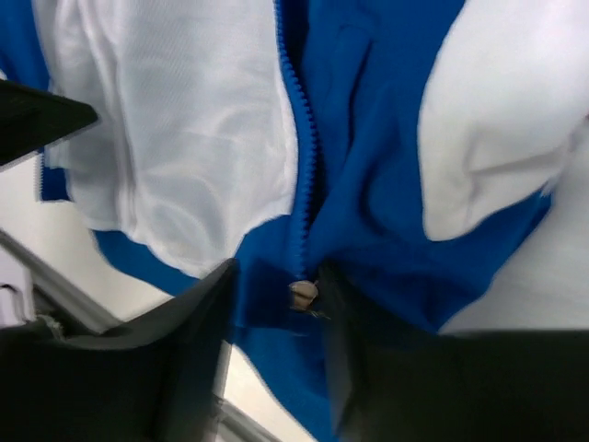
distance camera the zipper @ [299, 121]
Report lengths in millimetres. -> 160 mm
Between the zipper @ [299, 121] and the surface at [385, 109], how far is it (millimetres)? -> 40 mm
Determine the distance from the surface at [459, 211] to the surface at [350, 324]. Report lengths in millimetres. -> 53 mm
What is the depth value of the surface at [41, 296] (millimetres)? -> 562 mm
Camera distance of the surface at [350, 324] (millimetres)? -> 103 mm
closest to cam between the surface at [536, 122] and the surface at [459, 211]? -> the surface at [536, 122]
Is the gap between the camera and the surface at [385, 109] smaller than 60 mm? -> no
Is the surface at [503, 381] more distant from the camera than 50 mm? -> no
